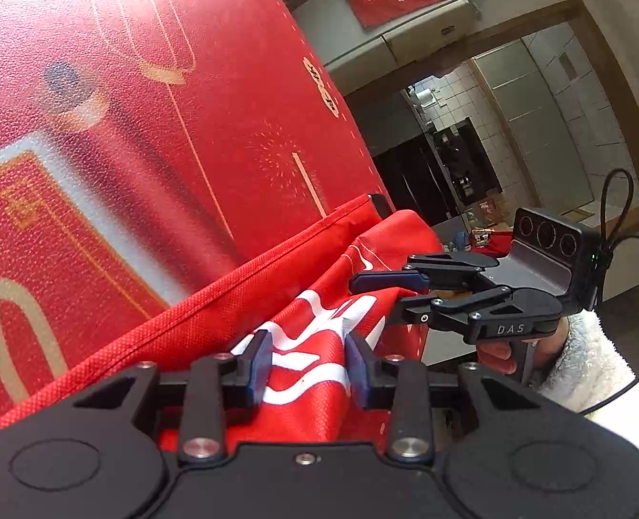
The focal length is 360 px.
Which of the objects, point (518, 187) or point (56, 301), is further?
point (518, 187)

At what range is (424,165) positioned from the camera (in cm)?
328.9

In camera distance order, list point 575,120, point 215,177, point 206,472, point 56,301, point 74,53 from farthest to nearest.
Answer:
point 575,120 > point 215,177 > point 74,53 > point 56,301 > point 206,472

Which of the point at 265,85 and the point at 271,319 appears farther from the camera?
the point at 265,85

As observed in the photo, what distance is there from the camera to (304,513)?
44mm

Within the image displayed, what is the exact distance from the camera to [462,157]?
332.0 cm

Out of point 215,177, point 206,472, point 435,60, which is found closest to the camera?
point 206,472

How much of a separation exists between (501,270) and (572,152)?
372.5cm

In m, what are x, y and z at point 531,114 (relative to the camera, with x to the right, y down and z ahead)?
(2.166, -1.464, 2.940)

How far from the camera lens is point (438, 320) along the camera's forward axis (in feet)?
0.693

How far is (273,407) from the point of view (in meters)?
0.117

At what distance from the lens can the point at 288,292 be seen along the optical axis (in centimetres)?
20.0

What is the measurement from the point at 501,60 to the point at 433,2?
216.3cm

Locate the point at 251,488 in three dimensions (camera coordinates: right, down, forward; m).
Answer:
(-0.011, 0.038, 0.050)

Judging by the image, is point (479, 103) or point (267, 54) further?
point (479, 103)

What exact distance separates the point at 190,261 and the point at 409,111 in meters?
3.398

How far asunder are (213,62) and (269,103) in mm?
69

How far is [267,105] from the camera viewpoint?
28.9 centimetres

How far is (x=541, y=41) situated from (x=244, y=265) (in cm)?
371.2

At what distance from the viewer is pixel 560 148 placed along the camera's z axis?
289.5 centimetres

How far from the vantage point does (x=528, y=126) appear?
2.987 m

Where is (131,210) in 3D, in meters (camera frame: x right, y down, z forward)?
(-0.077, -0.020, 0.131)

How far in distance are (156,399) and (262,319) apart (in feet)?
0.294
